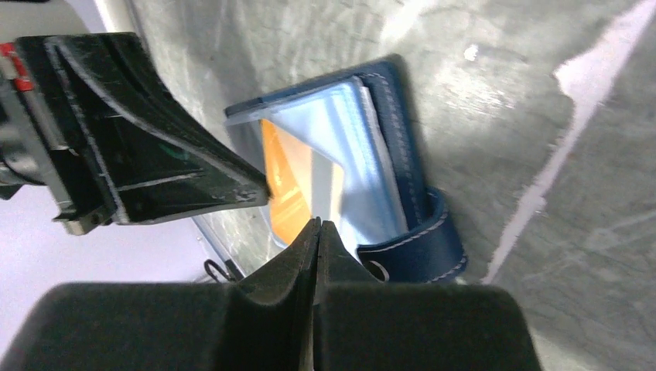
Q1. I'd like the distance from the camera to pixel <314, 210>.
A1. 17.4 centimetres

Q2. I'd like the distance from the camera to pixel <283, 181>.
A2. 17.9 centimetres

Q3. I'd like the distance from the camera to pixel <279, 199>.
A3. 18.7 centimetres

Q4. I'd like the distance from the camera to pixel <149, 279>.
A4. 71.2 centimetres

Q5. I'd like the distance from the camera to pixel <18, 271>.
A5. 52.7 centimetres

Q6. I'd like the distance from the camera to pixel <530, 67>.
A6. 7.4 centimetres

